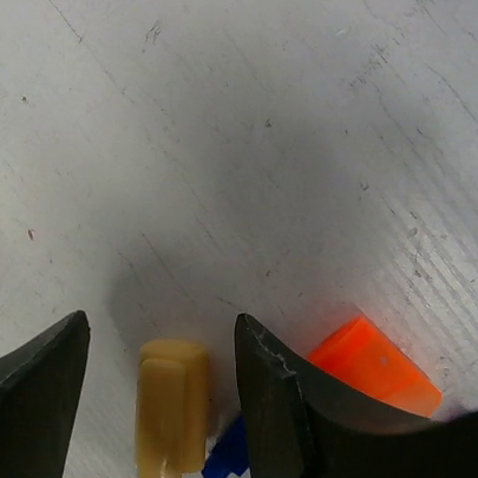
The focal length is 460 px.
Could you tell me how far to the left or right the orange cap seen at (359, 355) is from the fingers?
2.2 inches to the right
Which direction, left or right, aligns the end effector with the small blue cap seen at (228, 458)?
right
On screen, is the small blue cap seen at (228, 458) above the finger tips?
no
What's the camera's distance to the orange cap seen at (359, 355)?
5.1 inches
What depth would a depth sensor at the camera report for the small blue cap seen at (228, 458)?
5.9 inches
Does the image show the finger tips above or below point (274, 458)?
above
